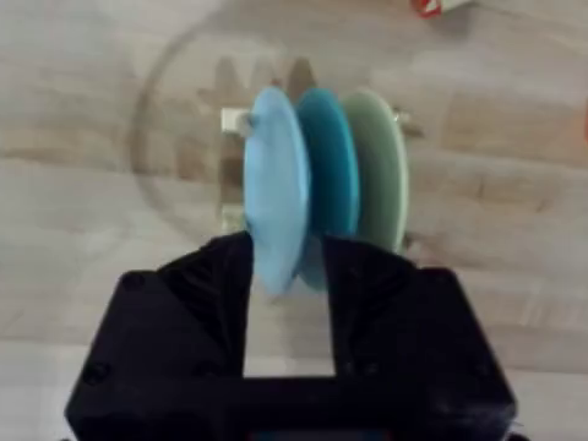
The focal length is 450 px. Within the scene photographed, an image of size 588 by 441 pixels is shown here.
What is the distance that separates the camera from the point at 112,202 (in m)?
0.302

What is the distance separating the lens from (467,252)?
355mm

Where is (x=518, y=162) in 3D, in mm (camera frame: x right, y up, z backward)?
(168, 44, -337)

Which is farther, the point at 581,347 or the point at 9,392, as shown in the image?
the point at 581,347

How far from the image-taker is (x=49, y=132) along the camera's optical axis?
0.929 ft

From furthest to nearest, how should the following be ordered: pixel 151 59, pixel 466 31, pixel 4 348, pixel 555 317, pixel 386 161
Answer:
pixel 555 317, pixel 4 348, pixel 466 31, pixel 151 59, pixel 386 161

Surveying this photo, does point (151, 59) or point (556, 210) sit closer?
point (151, 59)

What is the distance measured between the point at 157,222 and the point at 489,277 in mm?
262

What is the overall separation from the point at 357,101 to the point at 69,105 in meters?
0.182

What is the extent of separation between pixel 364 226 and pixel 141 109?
6.50 inches

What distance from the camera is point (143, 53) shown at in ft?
0.912

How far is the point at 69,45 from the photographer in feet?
0.887

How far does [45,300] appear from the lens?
1.038ft

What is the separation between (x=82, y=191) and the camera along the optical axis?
0.297 meters

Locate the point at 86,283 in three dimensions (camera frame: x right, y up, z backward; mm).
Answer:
(-148, -45, -317)

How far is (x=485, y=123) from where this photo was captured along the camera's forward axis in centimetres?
32.4

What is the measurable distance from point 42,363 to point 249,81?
25.6 cm

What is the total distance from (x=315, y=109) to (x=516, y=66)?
0.569ft

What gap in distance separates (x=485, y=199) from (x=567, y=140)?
74 mm

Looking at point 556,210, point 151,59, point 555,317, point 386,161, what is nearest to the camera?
point 386,161

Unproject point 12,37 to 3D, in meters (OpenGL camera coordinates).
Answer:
(-0.170, 0.111, -0.264)

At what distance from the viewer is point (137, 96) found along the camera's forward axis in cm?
28.5
